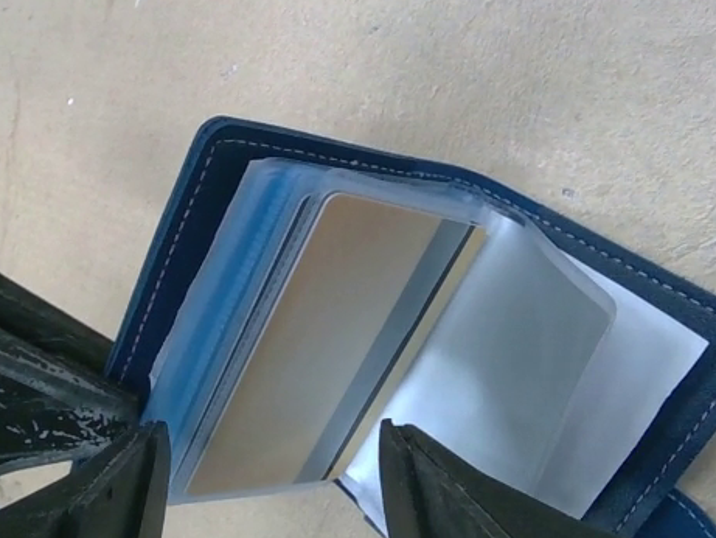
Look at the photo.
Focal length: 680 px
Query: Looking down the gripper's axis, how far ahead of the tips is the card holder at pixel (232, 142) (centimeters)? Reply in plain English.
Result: Approximately 2.3 cm.
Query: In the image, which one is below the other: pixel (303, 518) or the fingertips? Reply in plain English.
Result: Pixel (303, 518) appears below the fingertips in the image.
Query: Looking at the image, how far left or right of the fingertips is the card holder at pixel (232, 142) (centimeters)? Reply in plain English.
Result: From here, 0.8 cm left.
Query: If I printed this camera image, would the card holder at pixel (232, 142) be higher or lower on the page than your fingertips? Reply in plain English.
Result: The card holder at pixel (232, 142) is higher in the camera image.
